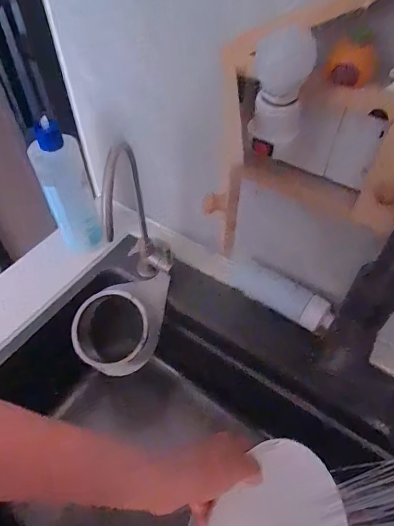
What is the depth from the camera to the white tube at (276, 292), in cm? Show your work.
Edge pixels: (231, 265), (331, 322)
Real size across the view ≈ 16.3 cm
Size in pixels = sqrt((331 - 231)^2 + (322 - 265)^2) = 115 px
Focal length ≈ 380 px
Distance from the camera = focal length * real size / size in pixels = 380 * 16.3 / 115 = 53.9 cm
